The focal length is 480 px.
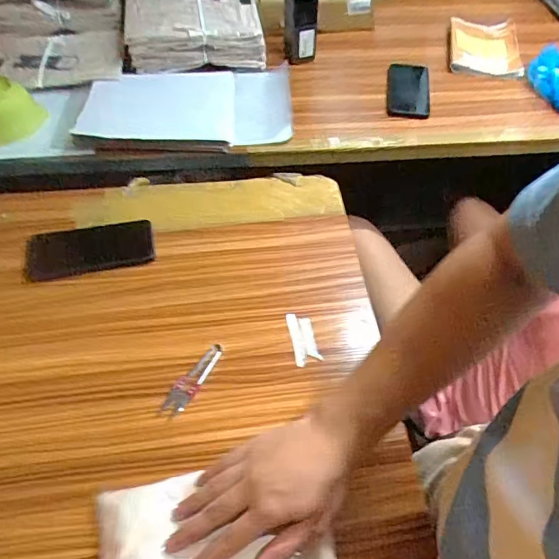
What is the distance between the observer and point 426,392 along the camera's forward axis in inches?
16.52

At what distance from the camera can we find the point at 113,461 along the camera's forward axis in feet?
1.649

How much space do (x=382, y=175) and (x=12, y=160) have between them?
63.8 cm

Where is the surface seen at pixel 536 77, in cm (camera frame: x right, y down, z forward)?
(50.2, -39.3, 92.8)

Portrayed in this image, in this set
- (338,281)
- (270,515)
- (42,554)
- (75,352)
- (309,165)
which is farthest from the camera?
(309,165)

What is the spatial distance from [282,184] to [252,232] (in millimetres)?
110

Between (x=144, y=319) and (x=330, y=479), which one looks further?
(x=144, y=319)

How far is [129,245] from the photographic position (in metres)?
0.679

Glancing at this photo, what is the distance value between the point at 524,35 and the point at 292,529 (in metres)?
1.110

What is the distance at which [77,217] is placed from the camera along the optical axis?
718 mm

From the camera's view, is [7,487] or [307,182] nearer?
[7,487]

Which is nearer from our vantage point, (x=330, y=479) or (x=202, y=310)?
(x=330, y=479)

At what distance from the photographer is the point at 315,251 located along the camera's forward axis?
0.687m

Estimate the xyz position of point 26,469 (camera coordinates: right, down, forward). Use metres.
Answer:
(-0.258, 0.194, 0.497)

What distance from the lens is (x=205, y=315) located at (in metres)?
0.618

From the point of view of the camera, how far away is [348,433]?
41.6 centimetres

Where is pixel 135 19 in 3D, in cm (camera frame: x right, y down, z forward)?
(-26.4, -47.8, 91.4)

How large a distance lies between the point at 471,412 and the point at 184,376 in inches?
19.45

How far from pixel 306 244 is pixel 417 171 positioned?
1.162ft

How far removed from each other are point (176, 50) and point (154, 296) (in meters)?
0.514

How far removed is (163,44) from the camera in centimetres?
87.6

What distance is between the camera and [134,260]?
672 mm

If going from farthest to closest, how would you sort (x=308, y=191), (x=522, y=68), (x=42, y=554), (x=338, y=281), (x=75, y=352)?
(x=522, y=68), (x=308, y=191), (x=338, y=281), (x=75, y=352), (x=42, y=554)
